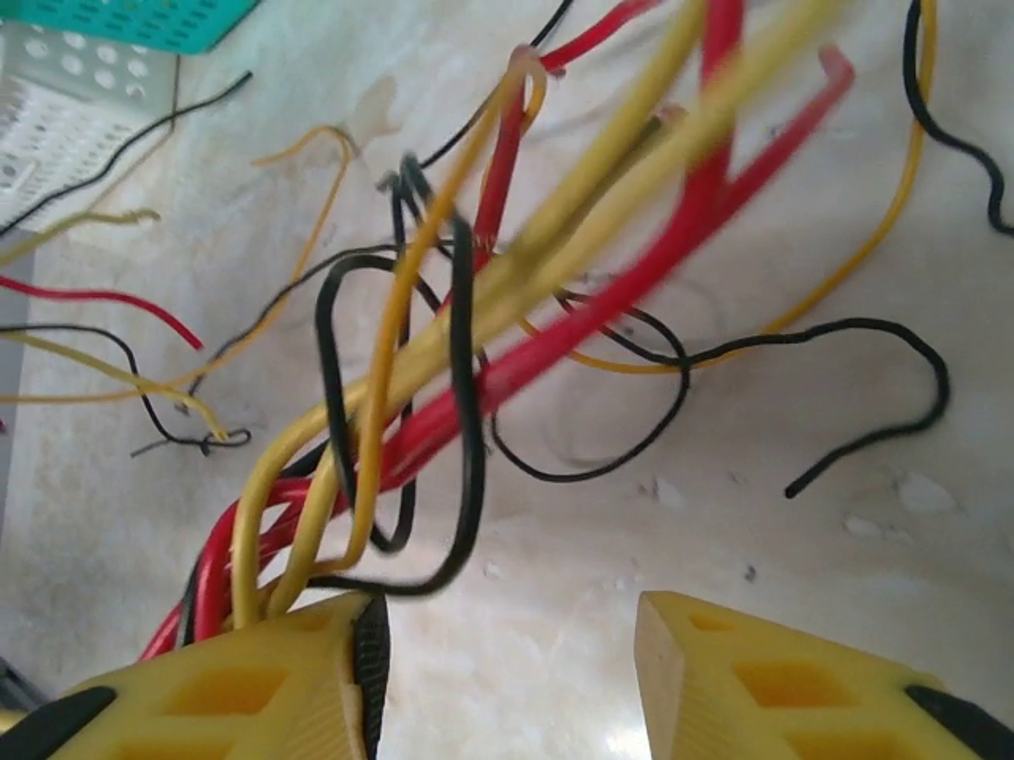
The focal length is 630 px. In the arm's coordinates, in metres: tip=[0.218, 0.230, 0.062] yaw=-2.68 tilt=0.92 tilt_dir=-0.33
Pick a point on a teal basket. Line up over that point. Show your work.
Teal basket: pixel (187, 27)
Going straight down, the gripper lands at: (677, 580)
Gap right in the picture ≈ -0.239 m
Gap up in the picture ≈ 0.245 m
Picture right, in the arm's axes = (cos(yaw), sin(yaw)) = (cos(-2.68), sin(-2.68)) = (-0.895, -0.445)
Picture up, in the arm's axes = (-sin(yaw), cos(yaw)) = (0.445, -0.895)
Move = gap right * picture right + gap up * picture up = -0.239 * (-0.895, -0.445) + 0.245 * (0.445, -0.895) = (0.323, -0.113) m
New position = tip + move = (0.218, 0.230) + (0.323, -0.113) = (0.541, 0.117) m
Length of the move = sqrt(0.323^2 + (-0.113)^2) = 0.342 m
Lined up to begin with (within 0.02 m)? 0.342 >= 0.02, so no
